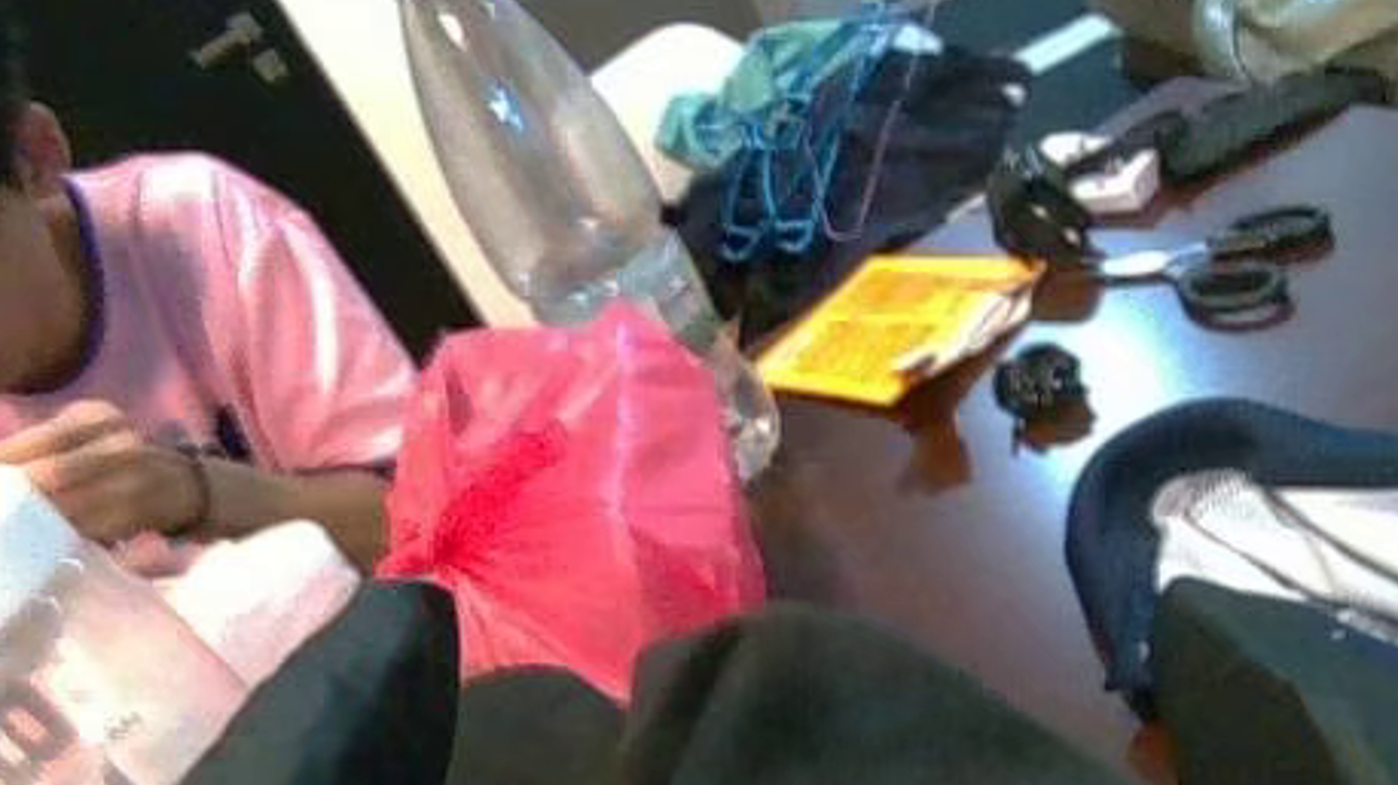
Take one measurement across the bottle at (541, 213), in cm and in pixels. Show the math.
Actual span ≈ 7.4 cm
Edges: (482, 249), (637, 156)
Span in the image = √((637 − 482)² + (249 − 156)²) = 181 px
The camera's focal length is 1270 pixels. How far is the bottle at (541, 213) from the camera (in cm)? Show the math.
Depth = focal length × actual span / span in the image = 1270 × 7.4 / 181 = 51.9 cm
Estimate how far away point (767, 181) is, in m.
1.181
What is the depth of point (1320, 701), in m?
0.083
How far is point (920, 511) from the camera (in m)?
0.503
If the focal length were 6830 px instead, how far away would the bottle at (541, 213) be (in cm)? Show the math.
Depth = focal length × actual span / span in the image = 6830 × 7.4 / 181 = 279.2 cm
